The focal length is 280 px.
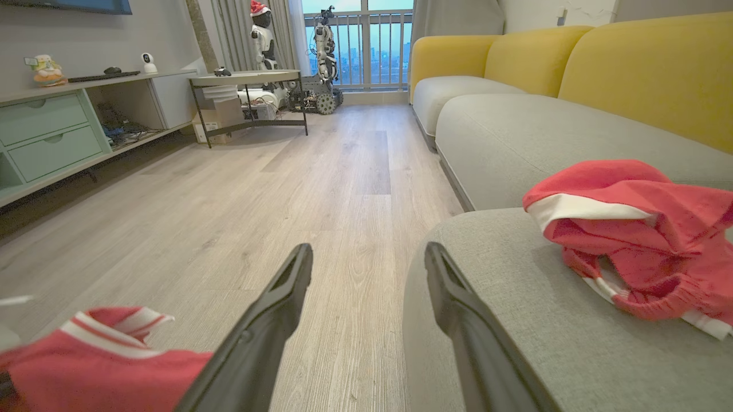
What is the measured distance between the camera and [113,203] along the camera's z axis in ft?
4.455

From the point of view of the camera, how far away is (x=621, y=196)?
0.803ft

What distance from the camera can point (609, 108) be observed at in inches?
44.37

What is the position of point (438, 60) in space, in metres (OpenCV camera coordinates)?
(0.659, -1.321, 2.578)

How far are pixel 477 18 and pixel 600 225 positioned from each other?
11.468 ft

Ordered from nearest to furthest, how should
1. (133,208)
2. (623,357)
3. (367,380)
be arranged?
(623,357), (367,380), (133,208)

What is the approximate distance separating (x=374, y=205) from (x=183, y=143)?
188.2cm

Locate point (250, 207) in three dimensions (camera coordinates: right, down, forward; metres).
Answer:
(-0.506, 0.002, 1.261)

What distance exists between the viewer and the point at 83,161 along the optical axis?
137.3 centimetres

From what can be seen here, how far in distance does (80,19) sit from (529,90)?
2766 mm

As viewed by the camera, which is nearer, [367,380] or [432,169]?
[367,380]

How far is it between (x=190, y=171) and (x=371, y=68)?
2.792 meters

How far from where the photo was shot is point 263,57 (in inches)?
117.64

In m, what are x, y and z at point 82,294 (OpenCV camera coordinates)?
(-0.839, 0.259, 0.824)

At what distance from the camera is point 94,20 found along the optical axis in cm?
175.2

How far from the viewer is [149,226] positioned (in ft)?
3.773

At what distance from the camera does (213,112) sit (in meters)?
2.077

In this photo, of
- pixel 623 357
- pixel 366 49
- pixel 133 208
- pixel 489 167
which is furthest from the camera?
pixel 366 49

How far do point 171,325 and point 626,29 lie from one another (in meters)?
1.836

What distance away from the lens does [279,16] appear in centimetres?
314.9

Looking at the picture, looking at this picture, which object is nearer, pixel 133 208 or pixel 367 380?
pixel 367 380

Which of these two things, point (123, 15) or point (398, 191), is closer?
point (398, 191)

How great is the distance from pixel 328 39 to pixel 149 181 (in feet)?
7.593
